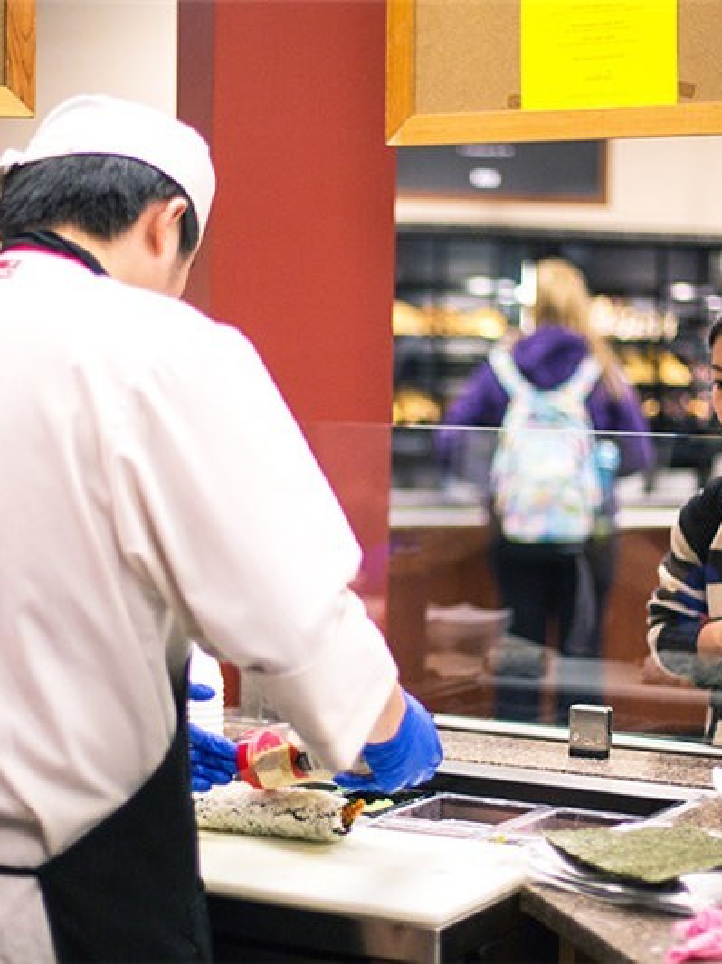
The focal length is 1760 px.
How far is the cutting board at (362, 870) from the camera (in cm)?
204.1
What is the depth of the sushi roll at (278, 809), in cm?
221.9
